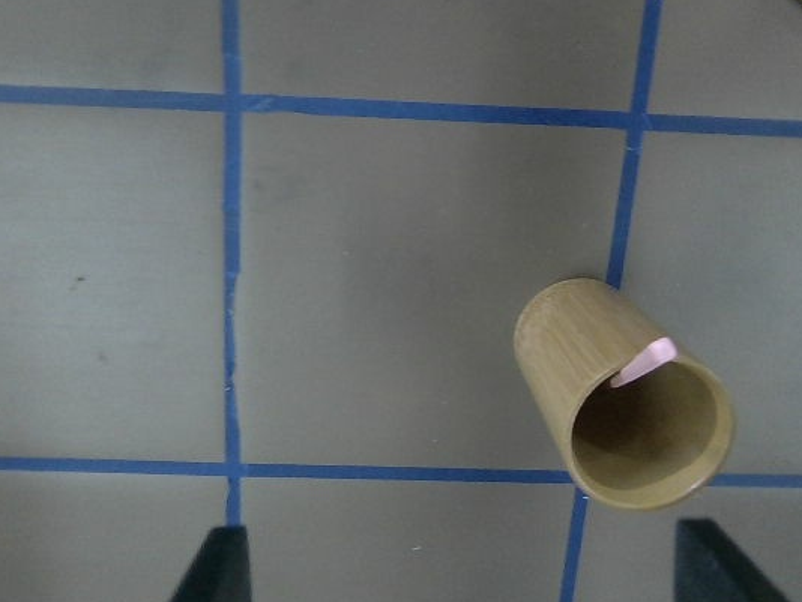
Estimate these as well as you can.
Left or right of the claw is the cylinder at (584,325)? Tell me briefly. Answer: That's right.
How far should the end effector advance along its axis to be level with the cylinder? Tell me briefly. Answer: The cylinder: 197mm.
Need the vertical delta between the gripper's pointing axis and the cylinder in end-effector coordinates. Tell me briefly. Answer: Roughly 15mm up.
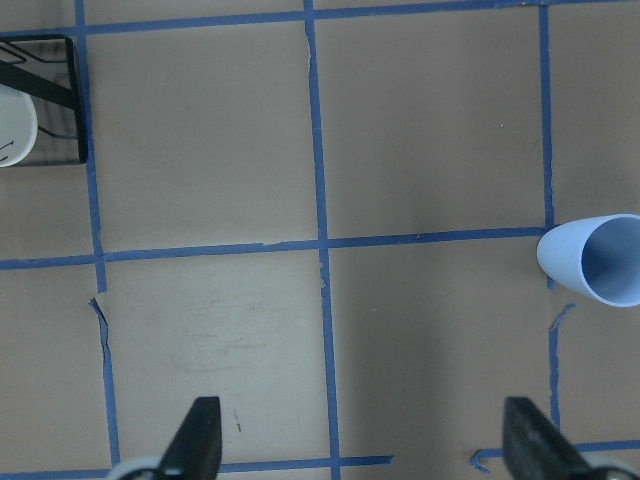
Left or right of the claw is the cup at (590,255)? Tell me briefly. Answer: That's right.
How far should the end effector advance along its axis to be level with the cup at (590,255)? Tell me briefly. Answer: The cup at (590,255): 329mm.
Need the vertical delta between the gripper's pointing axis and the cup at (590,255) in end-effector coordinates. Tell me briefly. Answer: Roughly 6mm up.
